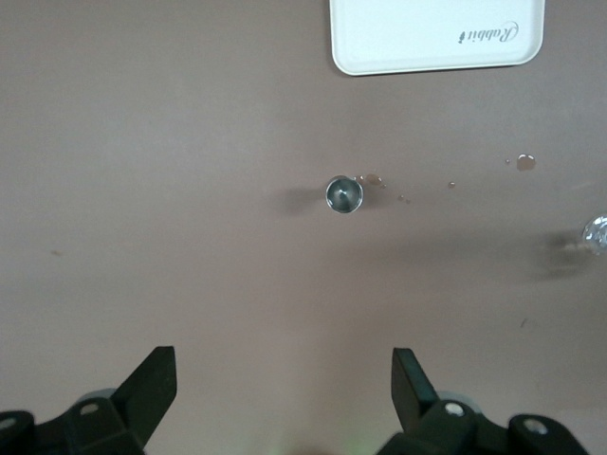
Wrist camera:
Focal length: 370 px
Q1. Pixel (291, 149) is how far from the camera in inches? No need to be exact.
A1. 23

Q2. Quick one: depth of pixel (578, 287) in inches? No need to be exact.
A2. 24

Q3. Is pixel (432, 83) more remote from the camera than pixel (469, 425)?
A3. yes

